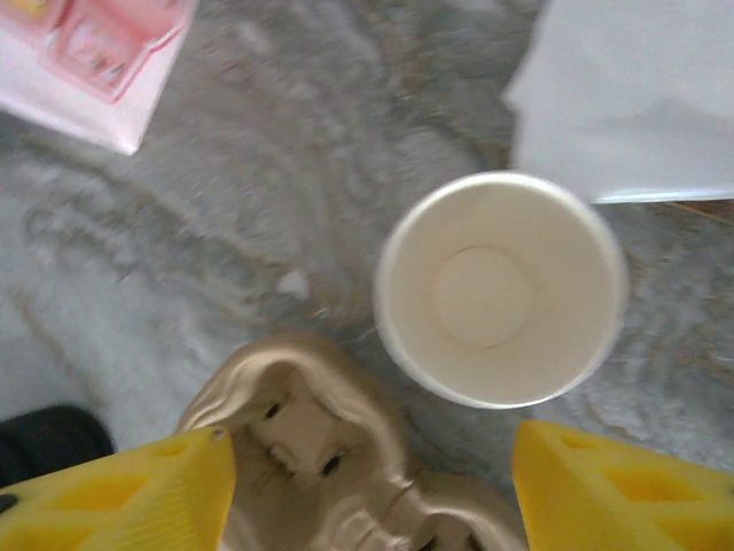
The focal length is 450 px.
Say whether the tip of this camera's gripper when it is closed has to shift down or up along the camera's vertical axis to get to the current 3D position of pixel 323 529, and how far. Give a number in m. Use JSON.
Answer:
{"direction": "down", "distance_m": 0.086}

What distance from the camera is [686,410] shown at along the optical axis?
0.25 metres

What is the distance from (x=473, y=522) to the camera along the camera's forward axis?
0.20m

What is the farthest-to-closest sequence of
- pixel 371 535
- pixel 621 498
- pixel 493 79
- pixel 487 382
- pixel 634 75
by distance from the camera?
pixel 493 79, pixel 634 75, pixel 371 535, pixel 487 382, pixel 621 498

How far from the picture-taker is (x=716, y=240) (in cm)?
25.1

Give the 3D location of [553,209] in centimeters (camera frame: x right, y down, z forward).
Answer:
(6.9, -2.5, 16.7)

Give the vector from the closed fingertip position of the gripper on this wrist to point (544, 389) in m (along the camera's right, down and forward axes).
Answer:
(0.062, 0.005, 0.067)

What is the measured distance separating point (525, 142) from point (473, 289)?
111mm

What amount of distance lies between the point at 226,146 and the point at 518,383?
0.25 metres

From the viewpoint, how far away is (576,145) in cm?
19.0

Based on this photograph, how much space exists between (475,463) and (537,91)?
0.676 ft

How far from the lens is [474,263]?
10.86 inches

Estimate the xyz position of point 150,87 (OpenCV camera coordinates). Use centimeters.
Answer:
(-15.6, -13.5, 31.9)

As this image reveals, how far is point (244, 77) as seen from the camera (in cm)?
31.5

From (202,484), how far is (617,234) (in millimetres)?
261

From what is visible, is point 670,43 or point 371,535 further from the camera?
point 670,43

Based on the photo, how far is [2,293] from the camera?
0.34m

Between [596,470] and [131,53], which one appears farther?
[131,53]

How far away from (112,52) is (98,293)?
164 mm

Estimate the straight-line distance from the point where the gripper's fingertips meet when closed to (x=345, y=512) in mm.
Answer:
141

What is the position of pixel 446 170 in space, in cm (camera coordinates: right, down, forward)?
(4.9, -6.7, 28.4)

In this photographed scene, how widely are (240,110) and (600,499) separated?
317 millimetres

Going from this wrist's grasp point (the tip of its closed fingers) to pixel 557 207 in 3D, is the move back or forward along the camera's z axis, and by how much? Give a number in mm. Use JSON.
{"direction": "forward", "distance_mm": 73}

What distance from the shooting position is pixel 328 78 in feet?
1.00

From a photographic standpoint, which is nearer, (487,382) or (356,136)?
(487,382)

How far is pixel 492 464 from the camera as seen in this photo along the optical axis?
26.5 centimetres

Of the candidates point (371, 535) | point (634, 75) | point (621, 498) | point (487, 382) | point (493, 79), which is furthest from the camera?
point (493, 79)
